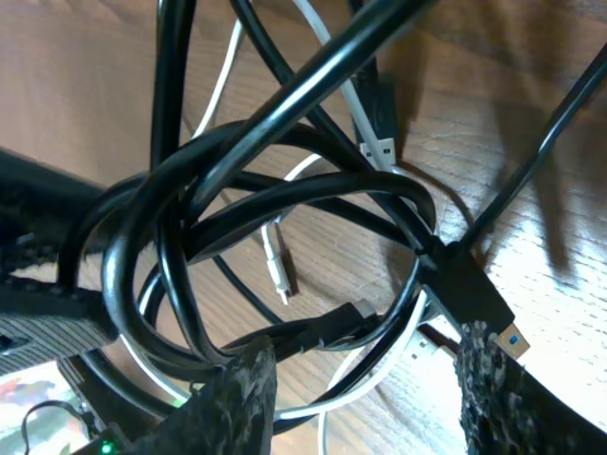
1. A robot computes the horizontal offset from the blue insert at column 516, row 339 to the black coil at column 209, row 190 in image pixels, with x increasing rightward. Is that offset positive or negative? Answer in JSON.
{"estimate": "negative"}
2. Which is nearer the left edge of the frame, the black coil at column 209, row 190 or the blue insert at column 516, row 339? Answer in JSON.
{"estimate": "the black coil"}
